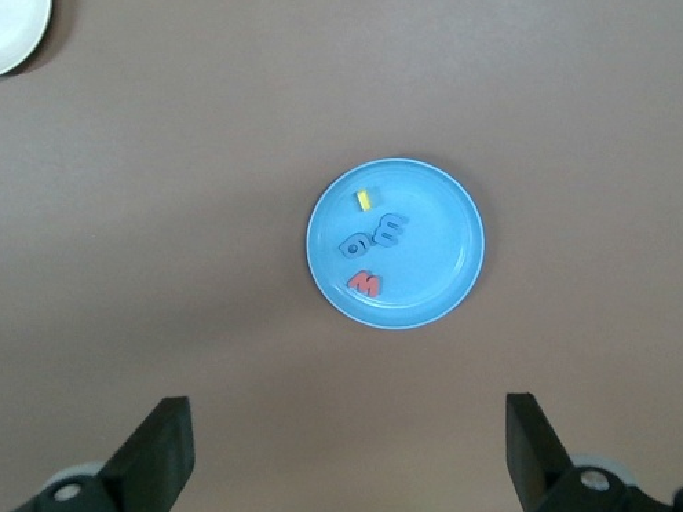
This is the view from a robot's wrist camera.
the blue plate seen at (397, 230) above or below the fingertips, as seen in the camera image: above
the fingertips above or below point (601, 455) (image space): above
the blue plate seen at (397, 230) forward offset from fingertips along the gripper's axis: 0.447 m
